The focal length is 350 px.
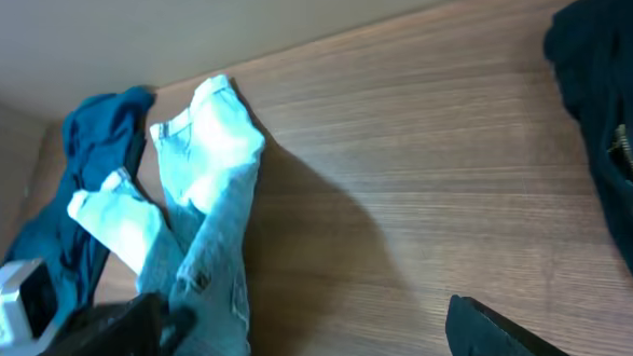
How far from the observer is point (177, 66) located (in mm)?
604

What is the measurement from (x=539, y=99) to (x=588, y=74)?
0.07 metres

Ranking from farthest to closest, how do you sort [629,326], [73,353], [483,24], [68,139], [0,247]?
[0,247]
[68,139]
[483,24]
[629,326]
[73,353]

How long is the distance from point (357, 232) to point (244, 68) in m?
0.34

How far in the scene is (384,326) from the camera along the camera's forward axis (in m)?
0.34

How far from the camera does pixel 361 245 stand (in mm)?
381

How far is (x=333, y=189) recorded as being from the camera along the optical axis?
16.51 inches

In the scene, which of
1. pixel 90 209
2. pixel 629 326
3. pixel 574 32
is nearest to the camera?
pixel 629 326

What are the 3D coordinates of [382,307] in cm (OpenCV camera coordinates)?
(6.6, 13.1, 35.1)

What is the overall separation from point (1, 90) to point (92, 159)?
28.6cm

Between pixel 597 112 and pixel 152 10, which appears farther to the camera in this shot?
pixel 152 10

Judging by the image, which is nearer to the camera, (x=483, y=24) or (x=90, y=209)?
(x=483, y=24)

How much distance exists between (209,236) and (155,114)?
457 mm

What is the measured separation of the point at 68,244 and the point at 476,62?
2.309 feet

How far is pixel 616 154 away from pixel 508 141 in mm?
93

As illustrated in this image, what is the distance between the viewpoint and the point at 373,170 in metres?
0.40

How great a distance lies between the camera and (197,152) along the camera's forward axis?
0.55 metres

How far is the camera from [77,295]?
23.35 inches

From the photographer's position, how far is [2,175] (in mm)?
837

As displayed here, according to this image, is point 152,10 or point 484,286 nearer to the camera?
point 484,286

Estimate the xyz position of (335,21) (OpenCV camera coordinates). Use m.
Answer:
(0.026, -0.208, 0.465)

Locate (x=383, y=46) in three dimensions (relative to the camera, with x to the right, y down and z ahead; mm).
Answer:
(84, -164, 442)

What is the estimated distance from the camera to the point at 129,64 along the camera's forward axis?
60.8 centimetres
